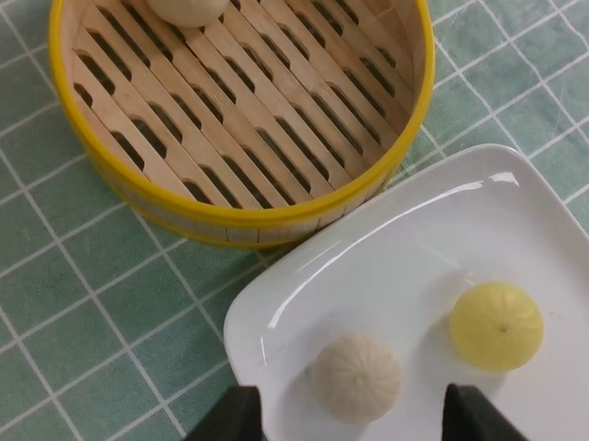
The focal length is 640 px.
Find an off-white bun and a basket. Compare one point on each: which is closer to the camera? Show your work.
Off-white bun: pixel (355, 373), depth ≈ 35.6 cm
Basket: pixel (244, 118), depth ≈ 40.2 cm
Comparison: 35.6 < 40.2
Closer to the camera: off-white bun
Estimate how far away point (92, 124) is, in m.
0.387
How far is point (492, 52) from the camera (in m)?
0.464
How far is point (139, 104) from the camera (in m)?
0.396
